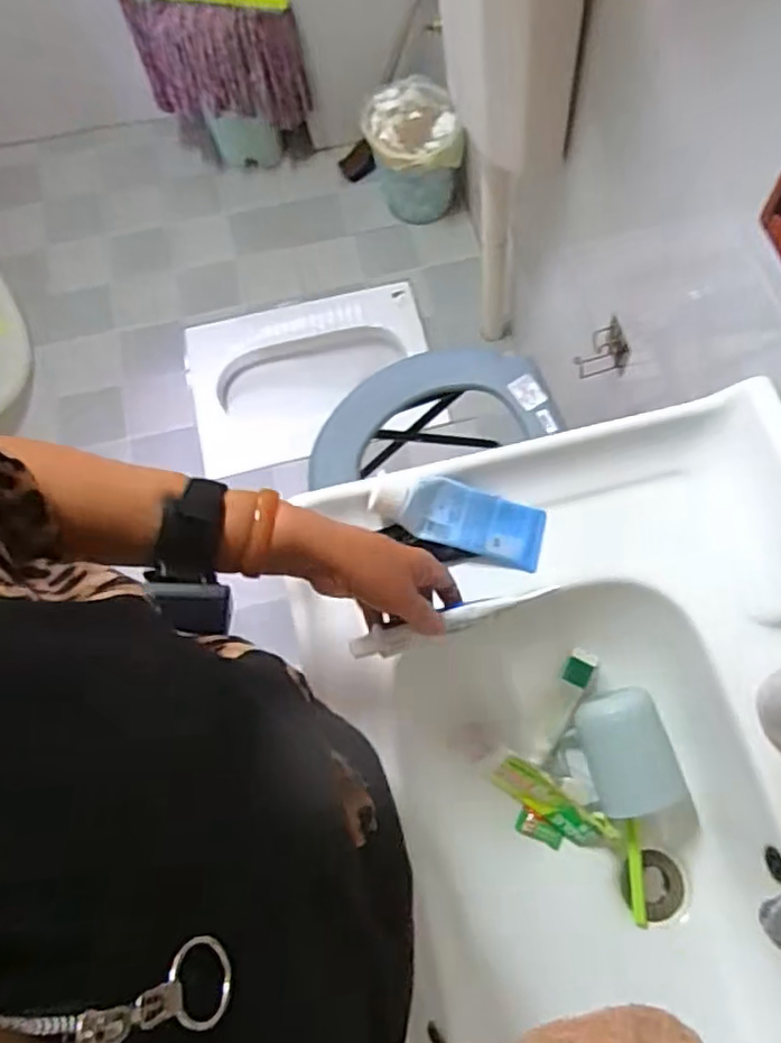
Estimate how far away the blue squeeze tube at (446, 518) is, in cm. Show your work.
Opposite edges: (371, 490), (541, 544)
Actual size ≈ 16.1 cm
Apparent size = sqrt((541 - 371)^2 + (544 - 490)^2) = 178 px
Focal length ≈ 690 px
Distance = focal length * actual size / apparent size = 690 * 16.1 / 178 = 62.4 cm
